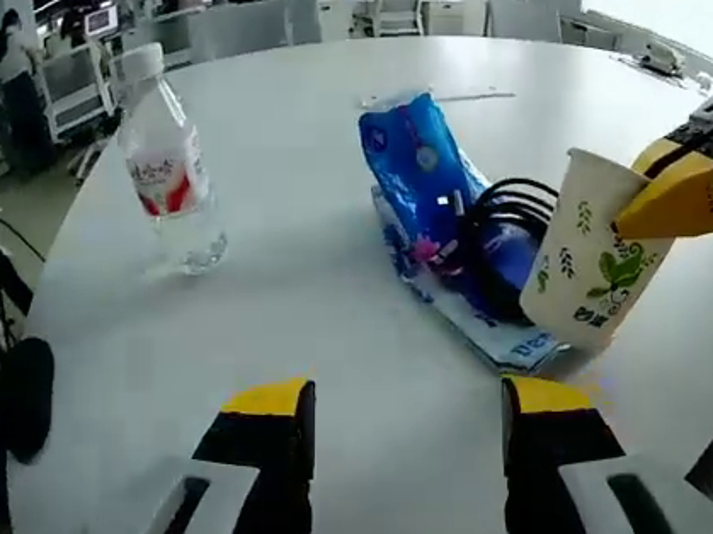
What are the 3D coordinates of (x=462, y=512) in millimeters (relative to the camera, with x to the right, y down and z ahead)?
(47, 128, 147)

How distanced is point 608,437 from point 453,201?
0.212m

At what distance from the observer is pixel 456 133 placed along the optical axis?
433 millimetres

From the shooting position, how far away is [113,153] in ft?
1.514

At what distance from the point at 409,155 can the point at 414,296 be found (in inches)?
4.01

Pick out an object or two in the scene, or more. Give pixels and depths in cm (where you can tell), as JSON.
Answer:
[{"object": "paper cup", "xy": [589, 267], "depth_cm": 12.6}, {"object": "white table", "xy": [296, 330], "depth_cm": 23.5}, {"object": "clear plastic water bottle", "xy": [169, 176]}]

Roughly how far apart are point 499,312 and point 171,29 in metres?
2.591

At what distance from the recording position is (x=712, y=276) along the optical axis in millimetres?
225

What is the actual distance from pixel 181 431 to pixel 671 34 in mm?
2974

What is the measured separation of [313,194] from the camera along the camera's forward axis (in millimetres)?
344

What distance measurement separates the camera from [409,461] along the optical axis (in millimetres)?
170

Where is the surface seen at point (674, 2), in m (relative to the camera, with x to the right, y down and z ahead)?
(2.078, -1.731, 1.154)

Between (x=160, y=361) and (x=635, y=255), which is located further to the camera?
(x=160, y=361)

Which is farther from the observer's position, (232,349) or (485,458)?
(232,349)

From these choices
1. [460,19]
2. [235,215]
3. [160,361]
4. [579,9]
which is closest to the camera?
[160,361]

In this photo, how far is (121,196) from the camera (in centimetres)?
36.8

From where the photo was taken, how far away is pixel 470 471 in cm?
16.2

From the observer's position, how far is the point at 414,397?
19.8 cm
